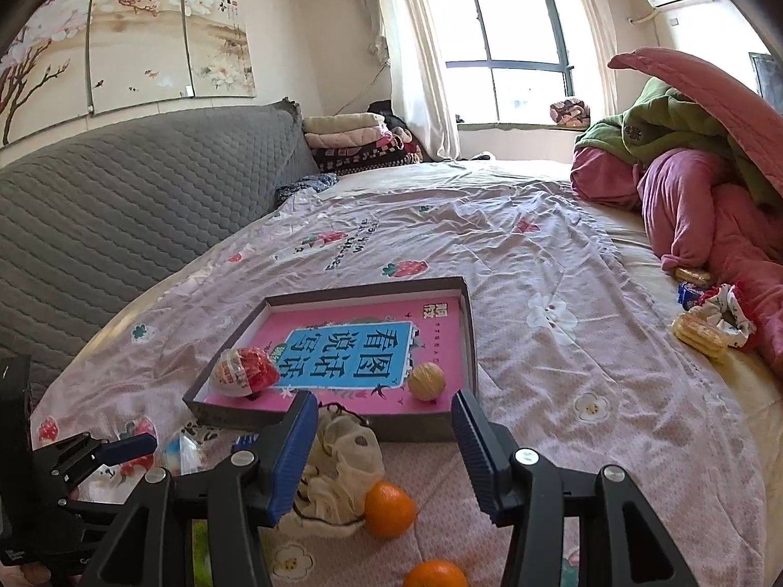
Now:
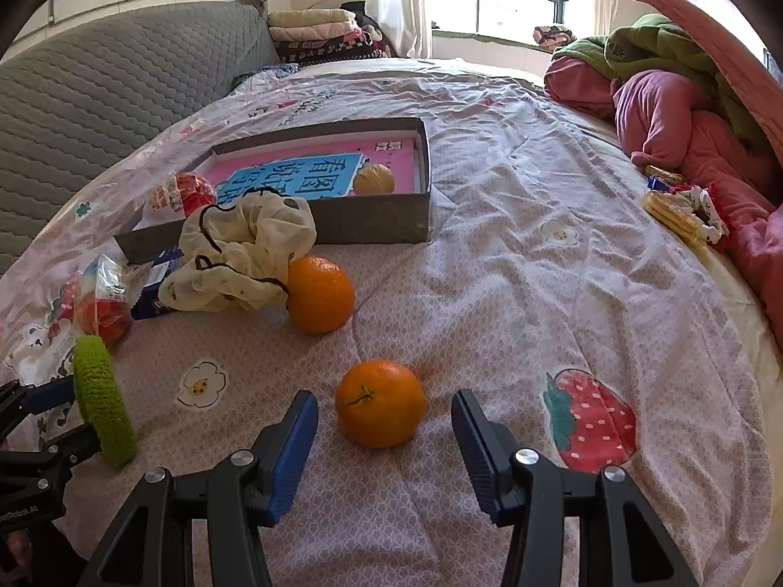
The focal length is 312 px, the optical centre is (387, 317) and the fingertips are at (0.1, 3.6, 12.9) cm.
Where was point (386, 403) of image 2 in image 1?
out of view
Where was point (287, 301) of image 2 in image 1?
[365, 522]
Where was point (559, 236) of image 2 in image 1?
[591, 411]
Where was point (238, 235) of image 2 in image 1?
[315, 455]
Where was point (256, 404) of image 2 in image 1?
[340, 583]
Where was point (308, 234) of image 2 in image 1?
[378, 476]
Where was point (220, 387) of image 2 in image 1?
[308, 566]
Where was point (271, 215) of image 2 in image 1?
[347, 458]
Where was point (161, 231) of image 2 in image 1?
[232, 409]
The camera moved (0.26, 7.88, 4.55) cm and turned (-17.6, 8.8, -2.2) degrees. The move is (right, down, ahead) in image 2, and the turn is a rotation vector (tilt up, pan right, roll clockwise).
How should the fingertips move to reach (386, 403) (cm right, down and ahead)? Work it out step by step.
In image 1: out of view, so can't triangulate
Estimated depth ≈ 12.0 cm
Right of the camera = (x - centre x) · depth / focal length = (386 - 387) · 12.0 / 312 = 0.0 cm
Down from the camera = (y - centre y) · depth / focal length = (403 - 317) · 12.0 / 312 = 3.3 cm
From the fingertips = (right, down, depth) - fingertips = (0.0, 3.3, 12.0) - (0.1, 3.6, 12.9) = (-0.1, -0.3, -0.9) cm
Between the fingers? yes
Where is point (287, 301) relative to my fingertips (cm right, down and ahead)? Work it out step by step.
In image 1: (365, 522)
Lens distortion: too large to triangulate
Estimated depth ≈ 14.7 cm
Right of the camera ≈ -4.9 cm
Down from the camera ≈ -0.8 cm
From the fingertips = (right, down, depth) - fingertips = (-4.9, -0.8, 14.7) - (0.1, 3.6, 12.9) = (-5.0, -4.4, 1.8) cm
Between the fingers? no
